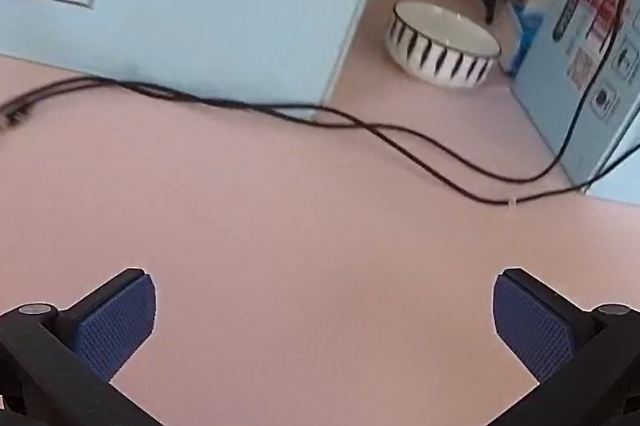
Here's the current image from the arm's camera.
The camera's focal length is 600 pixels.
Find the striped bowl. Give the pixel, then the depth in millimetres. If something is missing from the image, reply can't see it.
x=442, y=41, 538 millimetres
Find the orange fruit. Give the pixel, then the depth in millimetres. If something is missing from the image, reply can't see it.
can't see it
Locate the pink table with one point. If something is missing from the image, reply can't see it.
x=310, y=220
